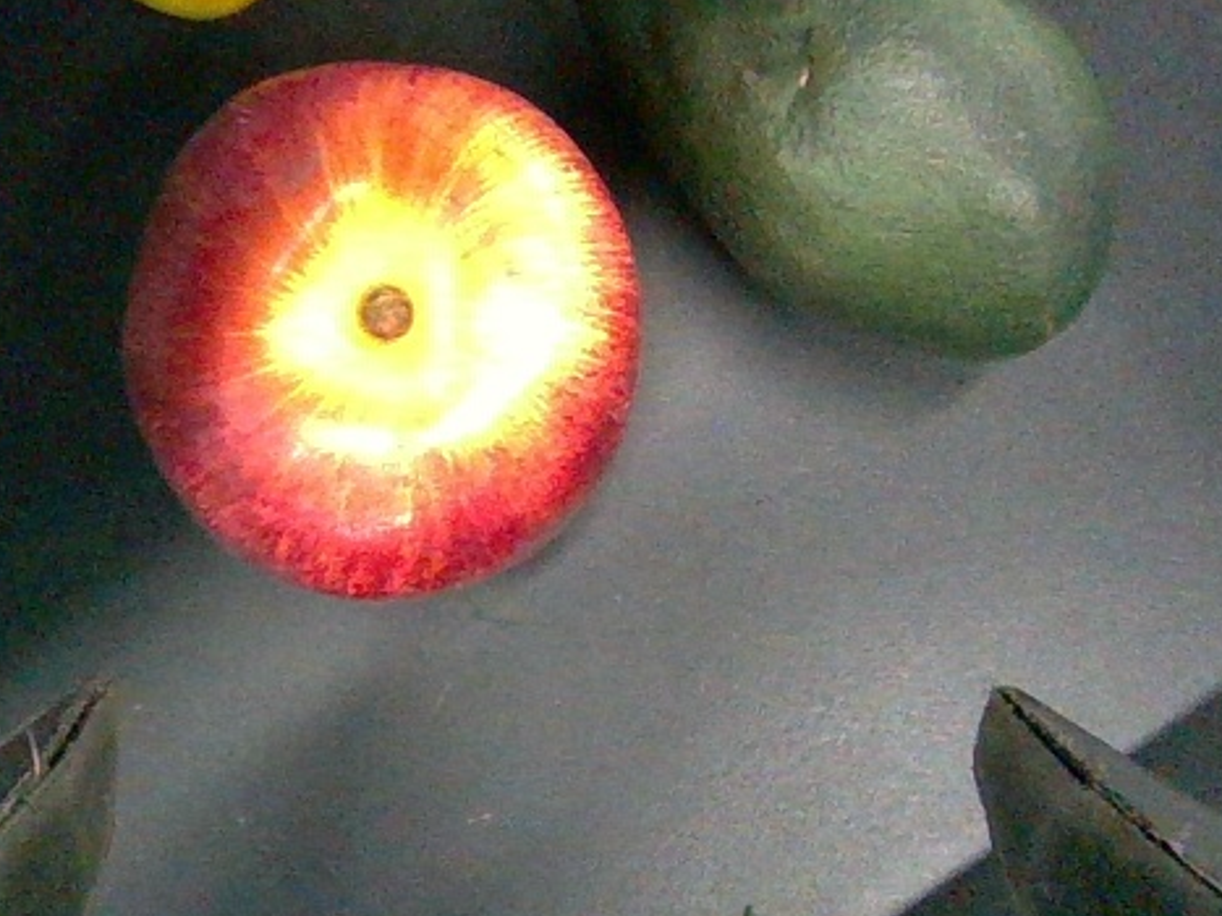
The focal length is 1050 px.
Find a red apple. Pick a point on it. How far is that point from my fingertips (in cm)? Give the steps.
Where the fingertips would meet: pixel (543, 720), depth ≈ 10.0 cm
Red apple: pixel (383, 328), depth ≈ 13.1 cm
Ahead = object depth - fingertip depth = 13.1 - 10.0 = 3.1 cm
Right of the fingertips ≈ -1.8 cm
Down from the fingertips ≈ -4.2 cm
Distance = √(ahead² + right² + down²) = √(3.1² + (-1.8)² + (-4.2)²) = 5.5 cm
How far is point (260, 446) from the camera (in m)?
0.13
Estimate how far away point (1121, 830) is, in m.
0.08
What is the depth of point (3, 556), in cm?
20.3
